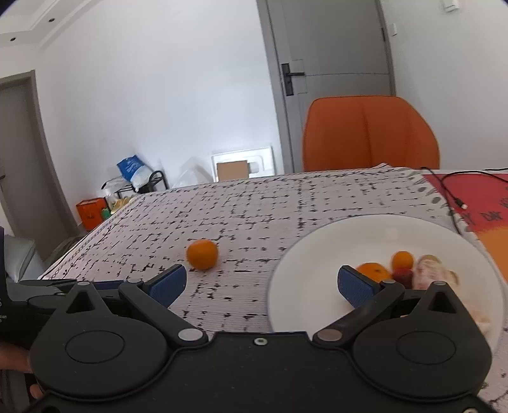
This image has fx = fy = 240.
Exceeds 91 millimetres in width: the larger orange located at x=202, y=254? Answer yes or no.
No.
